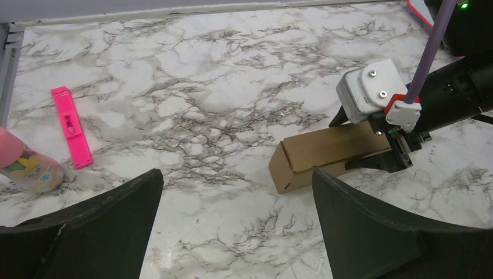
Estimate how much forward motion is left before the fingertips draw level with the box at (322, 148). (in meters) 0.125 m
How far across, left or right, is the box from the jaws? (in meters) Right: 0.106 m
